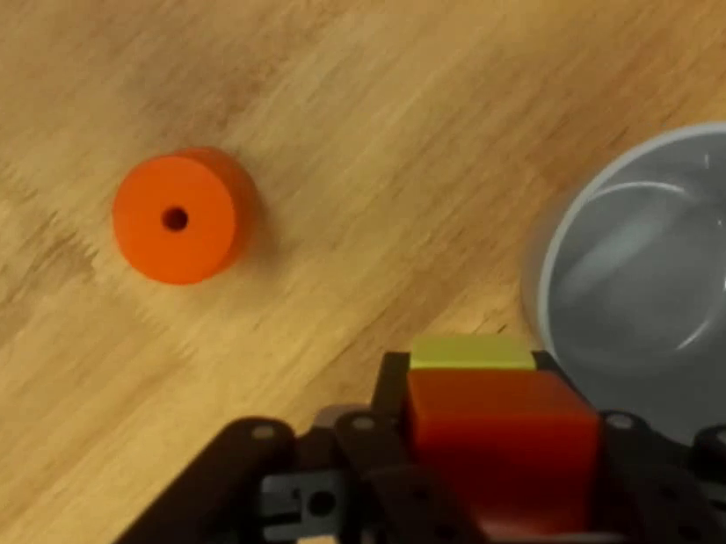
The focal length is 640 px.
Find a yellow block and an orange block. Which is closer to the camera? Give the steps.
Yellow block: at (442, 350), depth ≈ 15.8 cm
Orange block: at (504, 429), depth ≈ 12.3 cm
Compare the depths: 12.3 < 15.8
Closer to the camera: orange block
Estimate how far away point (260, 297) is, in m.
0.23
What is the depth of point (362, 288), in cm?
22.7
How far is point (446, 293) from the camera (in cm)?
22.7
